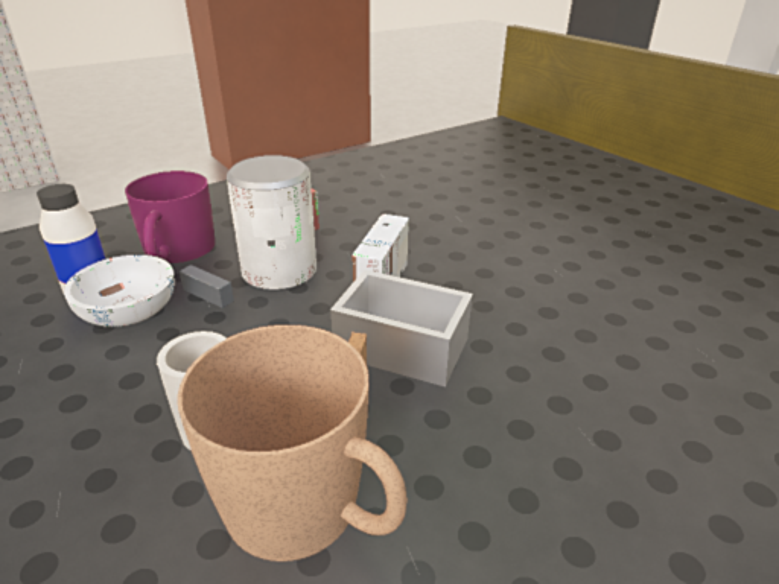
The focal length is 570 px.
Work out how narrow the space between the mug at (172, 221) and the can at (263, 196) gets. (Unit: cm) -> 5 cm
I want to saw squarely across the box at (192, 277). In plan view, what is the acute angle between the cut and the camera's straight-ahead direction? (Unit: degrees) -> 34 deg
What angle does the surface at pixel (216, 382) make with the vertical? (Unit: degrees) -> 3 deg
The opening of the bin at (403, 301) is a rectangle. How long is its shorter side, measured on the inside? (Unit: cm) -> 5 cm
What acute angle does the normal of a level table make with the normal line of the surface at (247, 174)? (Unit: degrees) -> 1 deg
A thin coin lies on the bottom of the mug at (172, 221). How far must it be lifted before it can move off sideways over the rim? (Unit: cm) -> 7 cm
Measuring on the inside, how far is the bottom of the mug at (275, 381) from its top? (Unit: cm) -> 10 cm
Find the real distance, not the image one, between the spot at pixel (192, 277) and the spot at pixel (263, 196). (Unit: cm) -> 11 cm
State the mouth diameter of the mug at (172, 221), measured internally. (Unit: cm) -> 8 cm
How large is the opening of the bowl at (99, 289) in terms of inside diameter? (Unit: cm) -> 8 cm
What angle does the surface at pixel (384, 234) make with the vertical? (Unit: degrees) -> 90 deg
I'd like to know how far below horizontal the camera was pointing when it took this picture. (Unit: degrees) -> 34 deg
